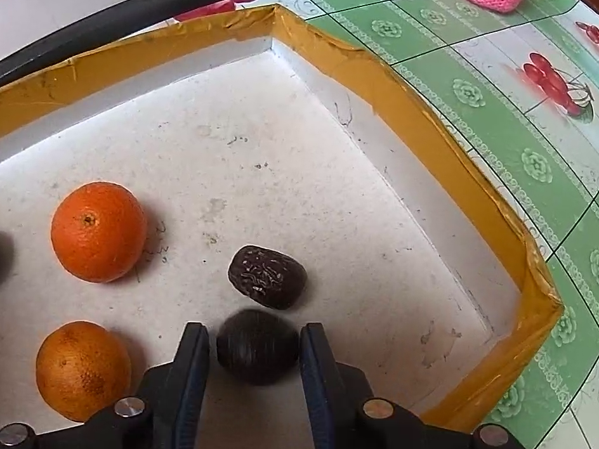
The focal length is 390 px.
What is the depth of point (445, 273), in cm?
14.0
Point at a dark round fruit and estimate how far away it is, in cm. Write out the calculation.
Pixel: (256, 344)
Opposite edges: (223, 325), (290, 368)
Span in the image = sqrt((290 - 223)**2 + (368 - 325)**2) = 80 px
True span ~ 2.6 cm
Distance = focal length * true span / span in the image = 390 * 2.6 / 80 = 12.7 cm
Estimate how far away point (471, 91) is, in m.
0.190
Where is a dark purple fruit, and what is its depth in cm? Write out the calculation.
Pixel: (263, 275)
Opposite edges: (233, 259), (300, 293)
Span in the image = sqrt((300 - 233)**2 + (293 - 259)**2) = 75 px
True span ~ 2.5 cm
Distance = focal length * true span / span in the image = 390 * 2.5 / 75 = 13.0 cm
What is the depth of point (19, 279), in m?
0.137
